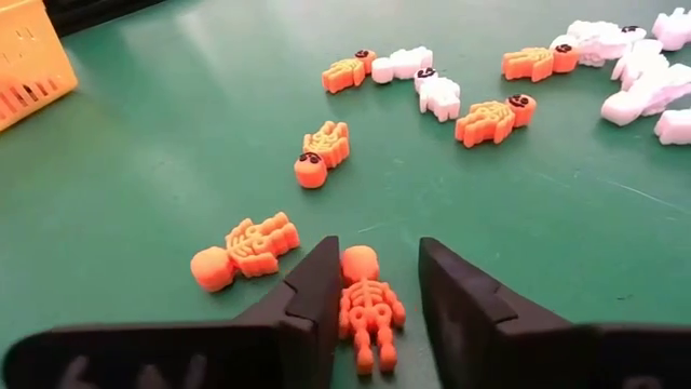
Prompt: Estimate how far from the lens the orange skeleton at (367, 306) is. Measure in centimetres. Leave out the unit.
Response: 9.1

Prompt: Could you check which is nearer to the camera, the surface at (310, 86) or the surface at (12, 312)?
Response: surface at (12, 312)

Prompt: I'd like to know which is nearer the camera: the surface at (592, 116) or the surface at (419, 23).
Response: surface at (592, 116)

Prompt: How far into the scene is the surface at (545, 238), counting from the camera in centimetres? Leave out the unit.
Response: 10.2

Prompt: Give me the range from the camera to the surface at (238, 250). Measure in centimetres. Leave out the unit.
Response: 11.3

Prompt: Need depth of the surface at (297, 250) from the camera. Measure in centimetres. Leave out the unit.
Response: 11.2

